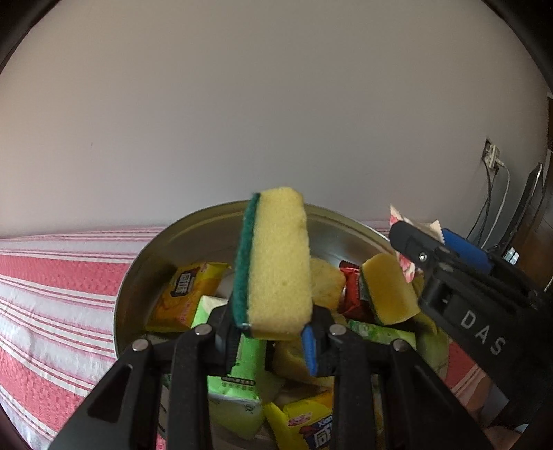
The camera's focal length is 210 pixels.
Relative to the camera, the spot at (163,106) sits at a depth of 22.5 cm.
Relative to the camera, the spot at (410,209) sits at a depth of 42.2 cm.
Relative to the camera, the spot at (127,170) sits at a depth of 27.2 cm.
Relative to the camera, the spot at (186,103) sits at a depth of 23.1 cm.
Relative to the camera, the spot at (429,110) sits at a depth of 26.3 cm.
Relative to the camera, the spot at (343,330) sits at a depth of 8.0 cm.
